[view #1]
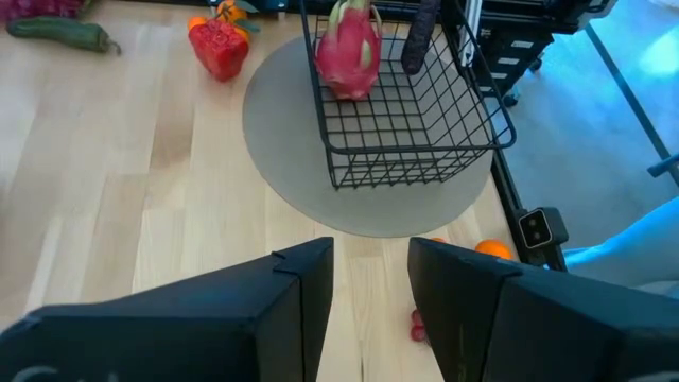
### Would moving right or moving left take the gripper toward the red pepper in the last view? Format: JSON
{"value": "left"}

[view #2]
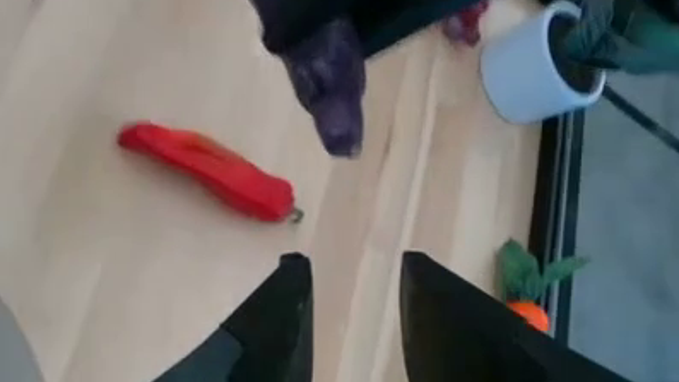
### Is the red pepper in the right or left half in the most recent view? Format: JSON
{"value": "left"}

